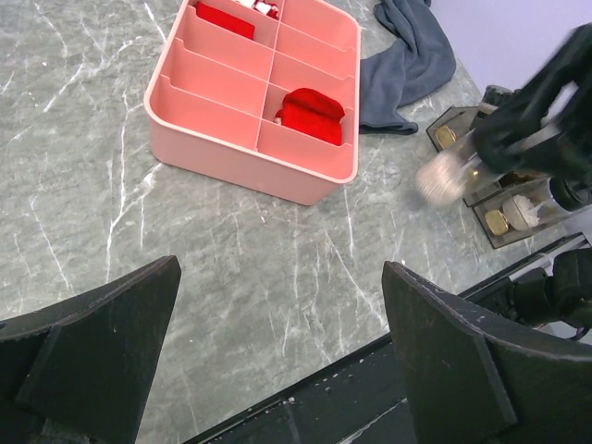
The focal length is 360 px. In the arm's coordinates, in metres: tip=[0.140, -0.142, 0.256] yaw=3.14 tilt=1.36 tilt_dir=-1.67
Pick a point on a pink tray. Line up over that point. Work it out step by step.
Pink tray: pixel (218, 87)
Spot straight below the gripper: (183, 343)
Error right in the image: about -0.007 m, ignoring height (the point only appears right of the landing spot because of the viewpoint)
Error up in the image: about 0.301 m
Image right, in the arm's axes = (cos(yaw), sin(yaw)) = (cos(3.14), sin(3.14)) = (-1.000, 0.002)
Image up, in the arm's axes = (-sin(yaw), cos(yaw)) = (-0.002, -1.000)
Move = error right * image right + error up * image up = -0.007 * (-1.000, 0.002) + 0.301 * (-0.002, -1.000) = (0.006, -0.301) m
New position = tip + move = (0.140, -0.142) + (0.006, -0.301) = (0.146, -0.443) m
Distance to move = sqrt(0.006^2 + (-0.301)^2) = 0.301 m
Lined up before moving (within 0.02 m)? 0.301 >= 0.02, so no
